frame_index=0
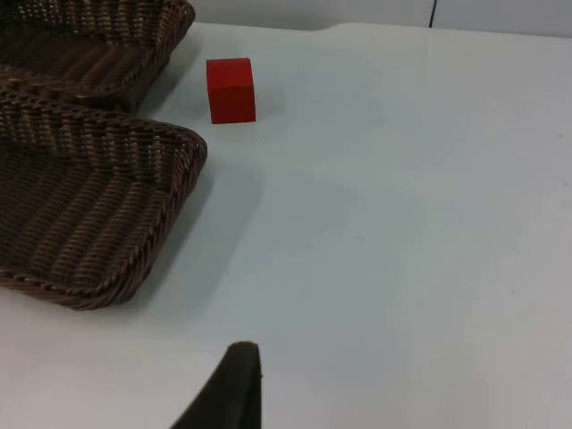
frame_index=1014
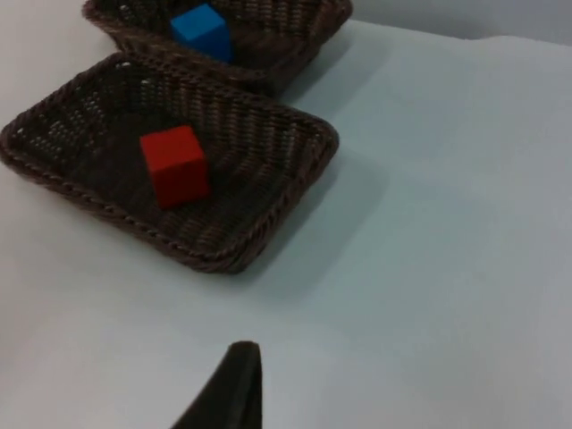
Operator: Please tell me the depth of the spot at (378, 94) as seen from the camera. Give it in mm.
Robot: 636
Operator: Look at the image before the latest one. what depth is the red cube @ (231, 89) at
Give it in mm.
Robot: 564
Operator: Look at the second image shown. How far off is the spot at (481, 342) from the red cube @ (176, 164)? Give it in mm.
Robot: 292
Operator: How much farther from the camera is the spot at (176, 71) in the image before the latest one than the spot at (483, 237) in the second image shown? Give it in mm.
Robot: 176
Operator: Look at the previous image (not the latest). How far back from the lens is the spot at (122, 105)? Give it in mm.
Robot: 550
